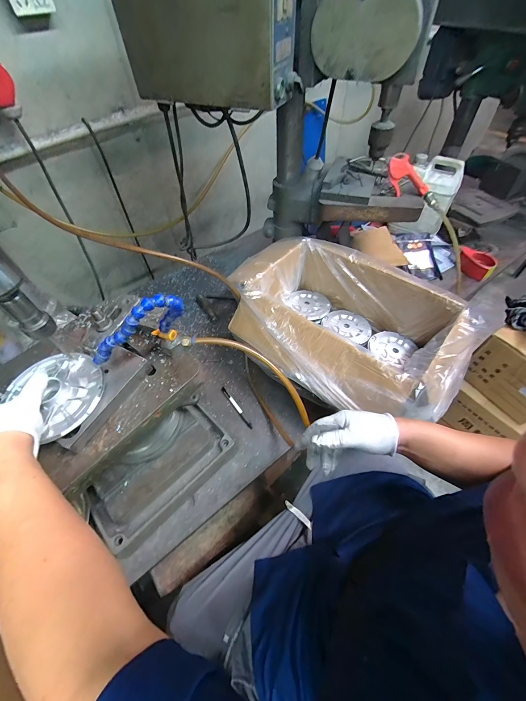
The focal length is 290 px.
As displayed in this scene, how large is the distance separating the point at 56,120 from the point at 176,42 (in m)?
0.500

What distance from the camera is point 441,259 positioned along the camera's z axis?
1.036m

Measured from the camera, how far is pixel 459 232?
138.7 centimetres

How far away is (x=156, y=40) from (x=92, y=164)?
530 millimetres

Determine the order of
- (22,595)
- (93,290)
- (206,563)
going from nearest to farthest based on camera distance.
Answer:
(22,595)
(206,563)
(93,290)

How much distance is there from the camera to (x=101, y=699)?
0.615 feet

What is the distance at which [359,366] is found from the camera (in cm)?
57.4

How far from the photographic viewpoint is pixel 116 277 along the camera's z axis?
1173 mm

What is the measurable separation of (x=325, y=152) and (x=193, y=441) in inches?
54.18

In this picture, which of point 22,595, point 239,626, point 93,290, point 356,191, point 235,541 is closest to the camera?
point 22,595

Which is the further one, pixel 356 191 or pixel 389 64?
pixel 356 191

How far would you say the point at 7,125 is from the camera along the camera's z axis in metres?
0.707

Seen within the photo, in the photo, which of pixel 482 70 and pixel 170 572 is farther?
pixel 482 70

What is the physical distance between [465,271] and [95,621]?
1189 millimetres

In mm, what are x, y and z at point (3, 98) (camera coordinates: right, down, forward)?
(-583, -565, 648)

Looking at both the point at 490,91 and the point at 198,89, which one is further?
the point at 490,91

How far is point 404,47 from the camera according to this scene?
20.58 inches

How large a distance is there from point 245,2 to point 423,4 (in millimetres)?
285

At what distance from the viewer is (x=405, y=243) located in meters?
1.000

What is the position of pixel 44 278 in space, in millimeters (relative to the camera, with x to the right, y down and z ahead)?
(-824, -272, 1089)

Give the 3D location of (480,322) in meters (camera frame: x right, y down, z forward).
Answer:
(0.469, -0.061, 0.624)

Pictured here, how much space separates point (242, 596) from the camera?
1.724 feet

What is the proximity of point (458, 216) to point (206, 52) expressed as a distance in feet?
3.974
